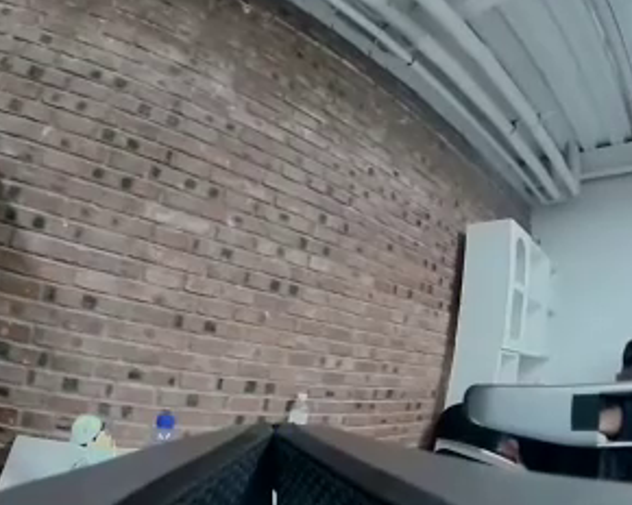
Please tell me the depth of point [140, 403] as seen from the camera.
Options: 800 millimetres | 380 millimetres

800 millimetres

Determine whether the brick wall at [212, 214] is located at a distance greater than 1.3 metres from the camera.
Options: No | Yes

No

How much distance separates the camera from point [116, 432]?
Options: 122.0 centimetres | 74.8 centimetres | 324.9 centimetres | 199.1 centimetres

74.8 centimetres

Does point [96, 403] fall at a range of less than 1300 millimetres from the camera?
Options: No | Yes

Yes

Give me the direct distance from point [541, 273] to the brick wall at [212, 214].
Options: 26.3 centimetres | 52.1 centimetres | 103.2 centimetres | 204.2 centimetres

204.2 centimetres

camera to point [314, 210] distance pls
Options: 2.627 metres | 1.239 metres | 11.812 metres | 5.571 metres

1.239 metres

